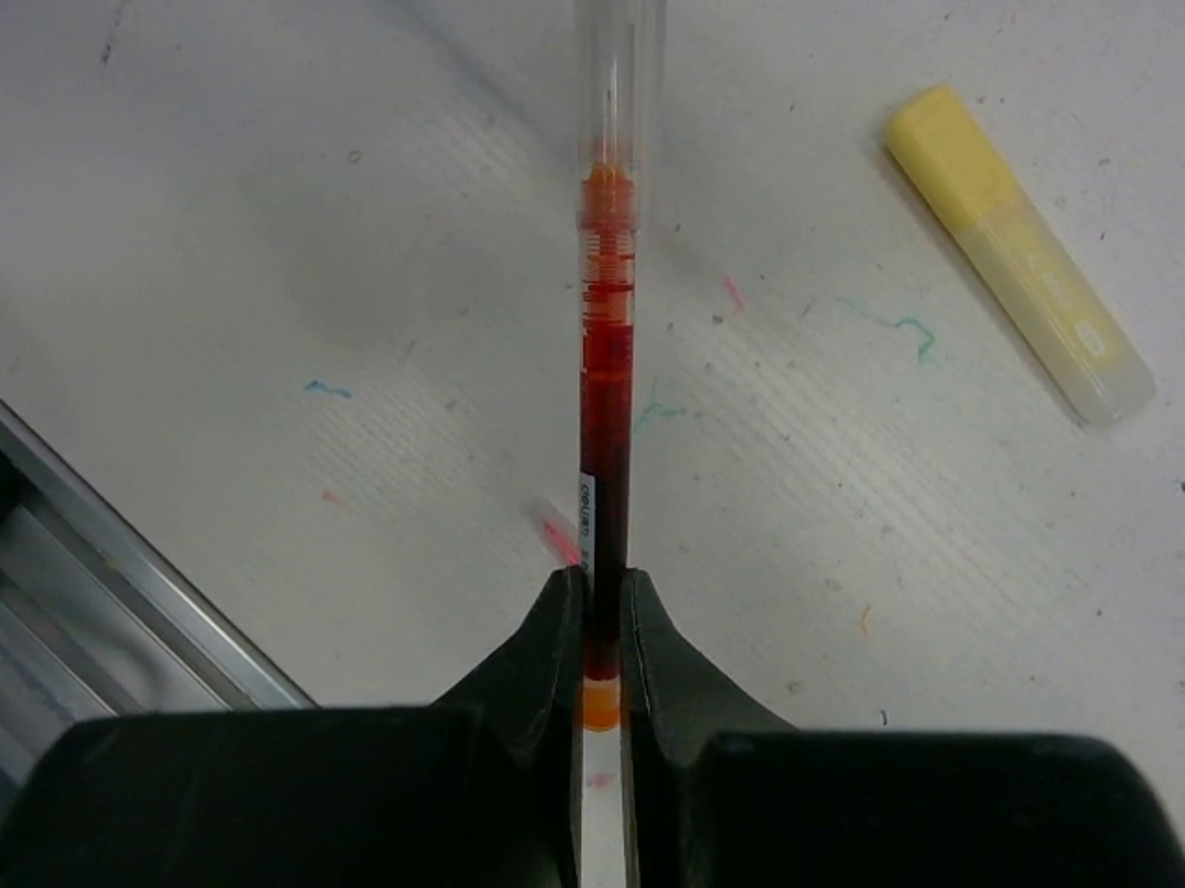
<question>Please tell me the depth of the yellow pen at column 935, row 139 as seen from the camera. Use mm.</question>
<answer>218mm.</answer>
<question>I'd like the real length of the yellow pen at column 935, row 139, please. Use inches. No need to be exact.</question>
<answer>5in.</answer>
